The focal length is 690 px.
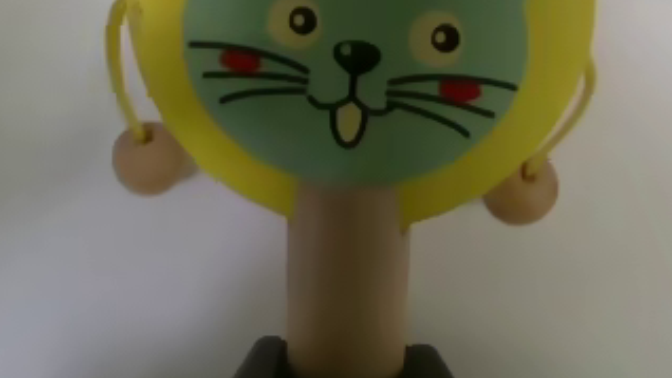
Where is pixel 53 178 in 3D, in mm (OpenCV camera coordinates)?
(-52, -2, 128)

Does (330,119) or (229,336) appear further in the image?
(229,336)

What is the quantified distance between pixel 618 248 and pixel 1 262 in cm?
11.3

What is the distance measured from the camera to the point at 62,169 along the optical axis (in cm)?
12.9

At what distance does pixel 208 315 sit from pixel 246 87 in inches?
2.18

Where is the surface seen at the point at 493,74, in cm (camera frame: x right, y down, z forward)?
(1.8, -1.3, 7.6)

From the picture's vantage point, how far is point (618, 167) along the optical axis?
0.14 m

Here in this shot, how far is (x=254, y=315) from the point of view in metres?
0.12

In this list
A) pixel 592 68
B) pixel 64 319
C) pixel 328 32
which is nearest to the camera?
pixel 328 32

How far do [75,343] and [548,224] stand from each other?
88mm

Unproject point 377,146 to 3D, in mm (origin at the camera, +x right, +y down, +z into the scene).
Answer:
(5, -5, 78)

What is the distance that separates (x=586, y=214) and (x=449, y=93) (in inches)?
2.81

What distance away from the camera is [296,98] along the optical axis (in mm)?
78

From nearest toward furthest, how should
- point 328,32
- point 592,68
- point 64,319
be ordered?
point 328,32 → point 64,319 → point 592,68

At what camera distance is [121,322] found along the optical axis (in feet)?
0.39

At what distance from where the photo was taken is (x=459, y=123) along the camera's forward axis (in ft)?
0.26

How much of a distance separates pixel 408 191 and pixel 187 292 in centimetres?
5.6

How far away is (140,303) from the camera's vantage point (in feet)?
0.40

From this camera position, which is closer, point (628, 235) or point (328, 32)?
point (328, 32)

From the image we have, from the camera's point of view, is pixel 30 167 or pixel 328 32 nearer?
pixel 328 32

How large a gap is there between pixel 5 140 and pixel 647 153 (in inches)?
5.01

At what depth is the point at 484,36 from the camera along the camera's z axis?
0.07 meters

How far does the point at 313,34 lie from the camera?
7.5 centimetres
